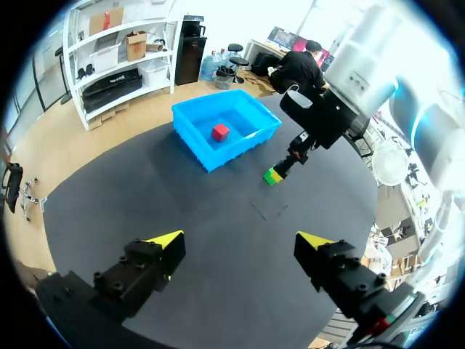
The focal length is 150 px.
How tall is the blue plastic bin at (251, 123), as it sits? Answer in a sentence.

Its top is 7.3 centimeters up.

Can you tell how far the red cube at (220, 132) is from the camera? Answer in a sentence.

Its depth is about 33.9 centimeters.

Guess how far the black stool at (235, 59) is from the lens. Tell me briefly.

172.2 centimeters.

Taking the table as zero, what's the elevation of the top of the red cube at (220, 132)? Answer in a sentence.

It reaches 3.7 centimeters.

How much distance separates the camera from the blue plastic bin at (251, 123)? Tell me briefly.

43.5 centimeters from the camera.

